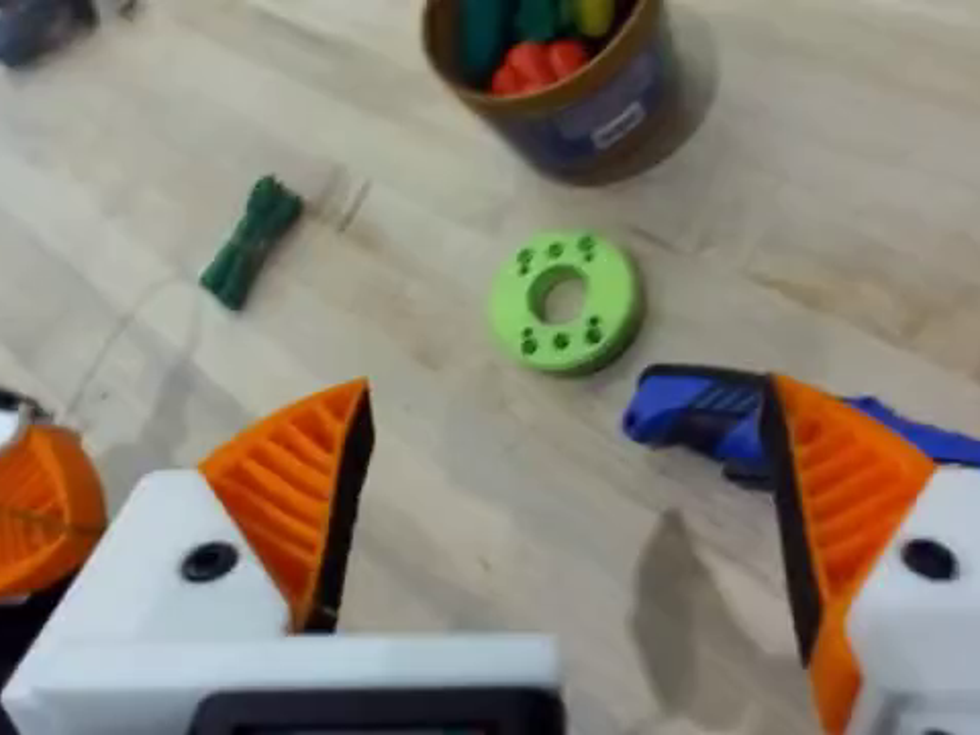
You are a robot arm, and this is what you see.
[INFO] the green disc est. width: 0.089 m
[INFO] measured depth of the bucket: 0.407 m
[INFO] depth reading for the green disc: 0.412 m
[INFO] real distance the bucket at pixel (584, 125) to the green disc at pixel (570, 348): 0.122 m
